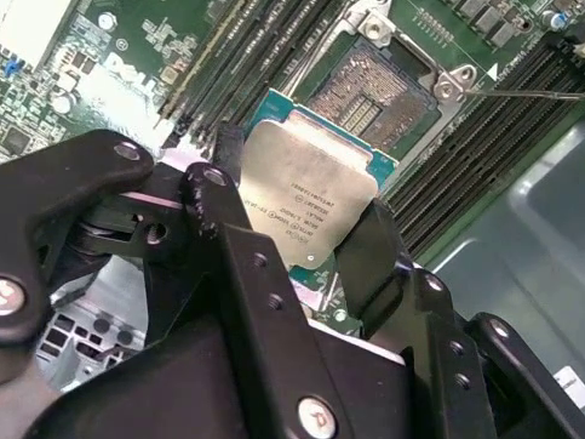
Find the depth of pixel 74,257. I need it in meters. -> 0.096
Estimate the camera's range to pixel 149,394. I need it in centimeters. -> 6.0
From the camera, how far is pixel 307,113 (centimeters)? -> 13.6
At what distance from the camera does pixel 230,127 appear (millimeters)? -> 142
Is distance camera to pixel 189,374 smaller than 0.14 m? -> Yes
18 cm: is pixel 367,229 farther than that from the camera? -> No
